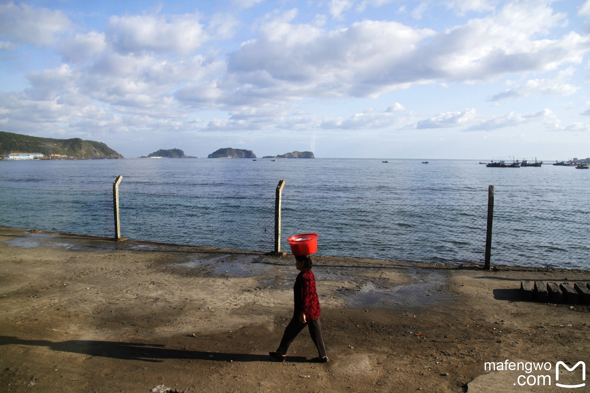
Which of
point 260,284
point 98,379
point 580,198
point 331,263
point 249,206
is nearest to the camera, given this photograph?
point 98,379

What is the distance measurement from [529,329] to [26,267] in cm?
1049

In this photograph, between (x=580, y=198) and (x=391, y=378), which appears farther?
(x=580, y=198)

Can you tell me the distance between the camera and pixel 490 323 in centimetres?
569

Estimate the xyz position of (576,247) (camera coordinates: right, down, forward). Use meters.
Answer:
(12.67, 2.31, 15.77)

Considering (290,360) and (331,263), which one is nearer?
(290,360)

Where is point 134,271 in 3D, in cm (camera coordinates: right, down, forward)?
(-378, 178, 824)

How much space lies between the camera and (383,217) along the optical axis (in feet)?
73.3

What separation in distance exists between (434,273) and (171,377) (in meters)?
6.41

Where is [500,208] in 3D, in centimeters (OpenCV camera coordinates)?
(1567, 94, 2666)

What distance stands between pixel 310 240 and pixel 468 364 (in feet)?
8.56

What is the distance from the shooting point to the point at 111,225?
19359 mm

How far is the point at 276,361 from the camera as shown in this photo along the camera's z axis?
4543 millimetres

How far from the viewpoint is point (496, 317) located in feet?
19.3

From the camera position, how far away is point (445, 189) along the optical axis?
49156mm

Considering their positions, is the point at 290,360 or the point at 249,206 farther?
the point at 249,206

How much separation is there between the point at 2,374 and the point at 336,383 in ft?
12.8

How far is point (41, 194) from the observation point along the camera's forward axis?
29.7 metres

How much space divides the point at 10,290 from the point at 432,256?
43.2 feet

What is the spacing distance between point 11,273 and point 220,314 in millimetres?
5506

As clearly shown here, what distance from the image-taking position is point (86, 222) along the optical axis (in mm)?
19797

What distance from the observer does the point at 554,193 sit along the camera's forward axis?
146 ft

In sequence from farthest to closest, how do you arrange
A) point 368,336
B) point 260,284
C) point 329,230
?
point 329,230
point 260,284
point 368,336
